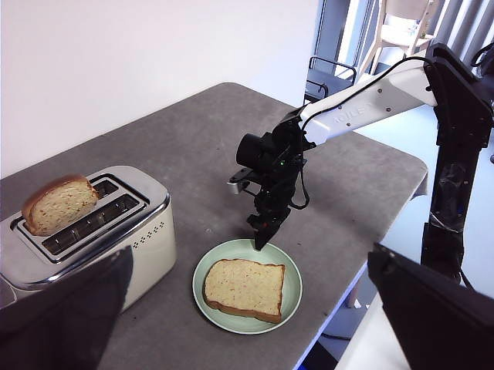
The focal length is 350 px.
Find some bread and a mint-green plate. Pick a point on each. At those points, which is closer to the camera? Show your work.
Bread: pixel (241, 287), depth ≈ 62.7 cm
Mint-green plate: pixel (241, 248), depth ≈ 70.8 cm
Comparison: 62.7 < 70.8
Answer: bread
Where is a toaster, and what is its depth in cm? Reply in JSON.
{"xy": [131, 216], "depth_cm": 52.6}
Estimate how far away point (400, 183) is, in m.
0.918
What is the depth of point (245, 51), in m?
1.325
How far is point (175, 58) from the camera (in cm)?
108.1
